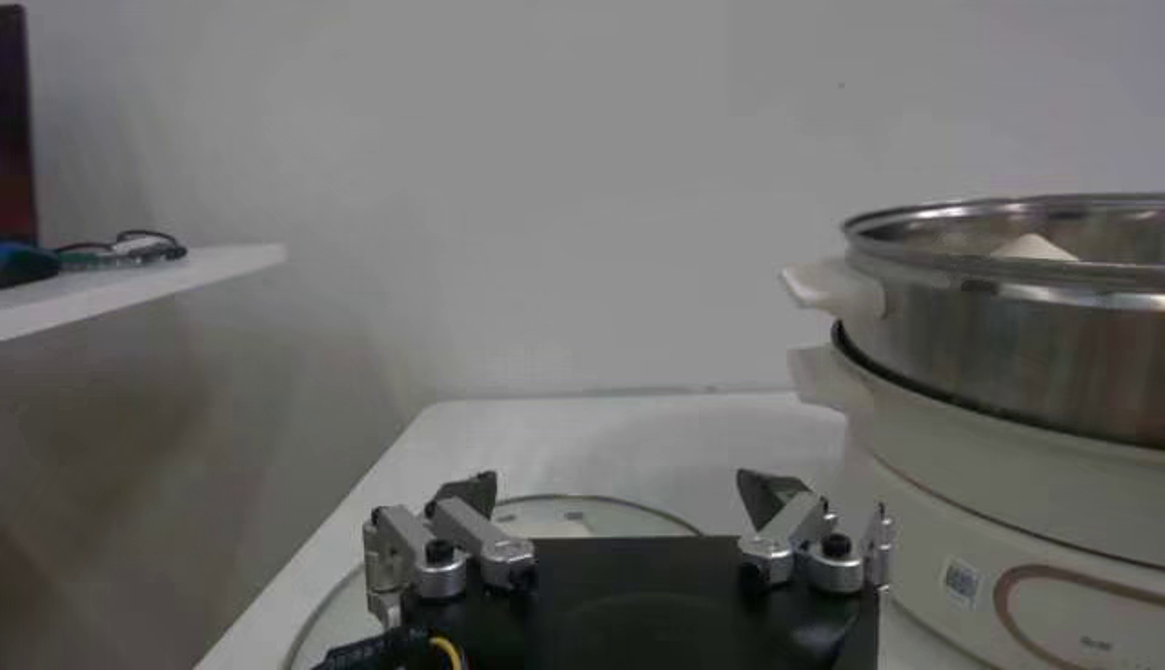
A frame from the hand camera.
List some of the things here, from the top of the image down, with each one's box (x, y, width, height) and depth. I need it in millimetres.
stainless steel steamer basket: [783, 193, 382, 255]; 244 mm
white electric steamer pot: [783, 195, 382, 475]; 265 mm
blue computer mouse: [0, 242, 60, 46]; 465 mm
white wall shelf: [0, 244, 286, 96]; 390 mm

